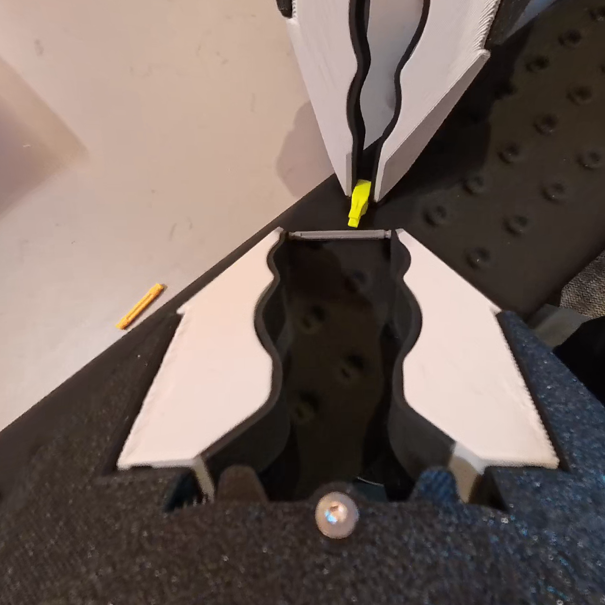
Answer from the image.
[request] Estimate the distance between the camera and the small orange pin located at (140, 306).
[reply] 181 millimetres.
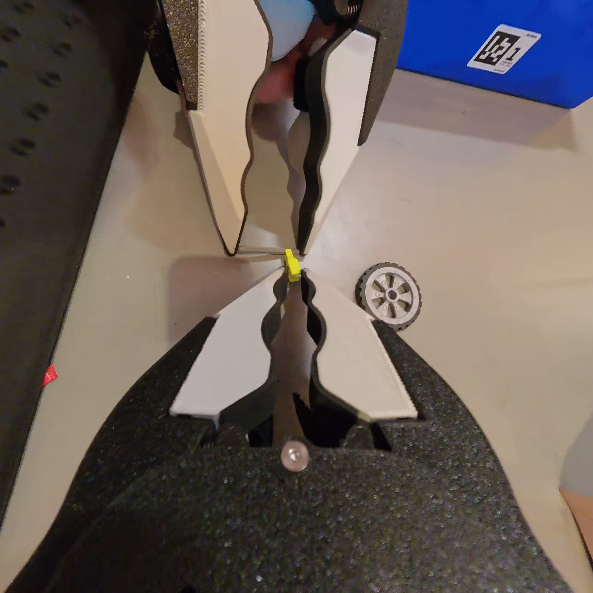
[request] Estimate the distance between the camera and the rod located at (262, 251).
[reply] 156 millimetres.
